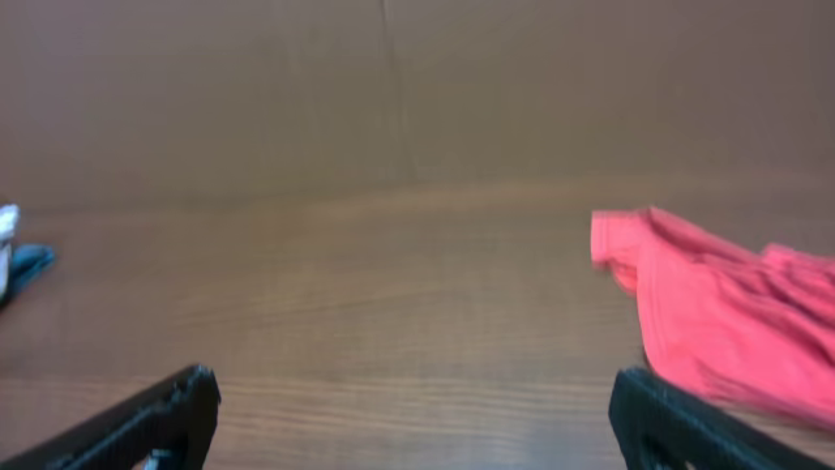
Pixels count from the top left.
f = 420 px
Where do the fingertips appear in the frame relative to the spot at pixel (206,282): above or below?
Below
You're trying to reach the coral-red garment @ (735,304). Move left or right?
Right
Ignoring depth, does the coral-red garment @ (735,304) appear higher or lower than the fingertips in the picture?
Higher
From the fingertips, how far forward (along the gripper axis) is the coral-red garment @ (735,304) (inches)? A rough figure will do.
Roughly 10 inches
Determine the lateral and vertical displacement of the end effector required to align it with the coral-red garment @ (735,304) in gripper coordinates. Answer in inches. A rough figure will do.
Right by 11 inches, down by 6 inches
